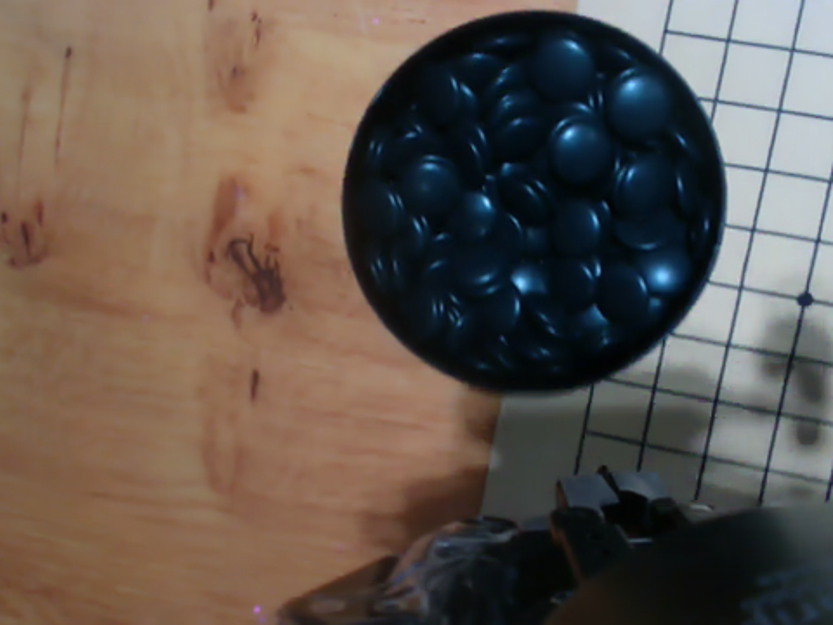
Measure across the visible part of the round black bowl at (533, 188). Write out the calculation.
Physical span ~ 12.7 cm
Edges: (344, 201), (722, 201)
Span in the image = 722 - 344 = 378 px
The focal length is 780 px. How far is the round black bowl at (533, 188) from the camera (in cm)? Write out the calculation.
Depth = focal length * physical span / span in the image = 780 * 12.7 / 378 = 26.2 cm
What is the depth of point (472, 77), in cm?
27.2
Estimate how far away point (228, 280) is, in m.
0.329
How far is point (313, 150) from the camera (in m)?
0.320
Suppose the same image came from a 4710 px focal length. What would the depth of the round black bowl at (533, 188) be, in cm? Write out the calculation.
Depth = focal length * physical span / span in the image = 4710 * 12.7 / 378 = 158.2 cm
